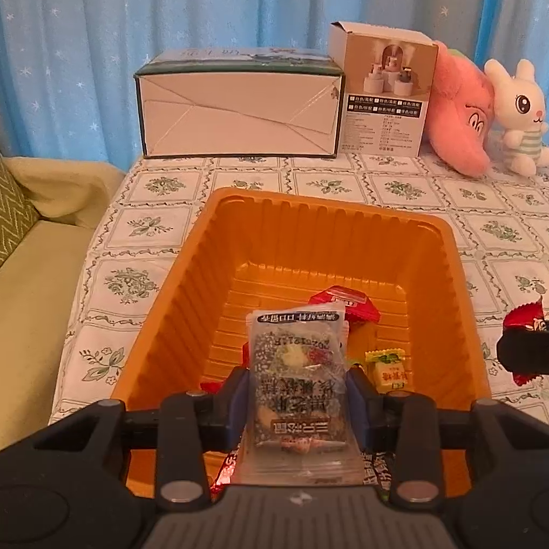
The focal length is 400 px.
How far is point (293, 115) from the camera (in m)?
0.502
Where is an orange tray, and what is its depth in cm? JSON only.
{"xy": [255, 250], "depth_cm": 36.5}
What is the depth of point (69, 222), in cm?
95.0
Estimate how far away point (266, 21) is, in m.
0.746
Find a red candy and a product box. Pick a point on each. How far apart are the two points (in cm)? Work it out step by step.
Red candy: pixel (359, 308), depth ≈ 28.7 cm
Product box: pixel (203, 101), depth ≈ 47.6 cm
Gap across the image ≈ 30.1 cm
Depth gap = 47.6 - 28.7 = 18.9 cm
Distance = √(gap across the image² + depth gap²) = √(30.1² + 18.9²) = 35.5 cm
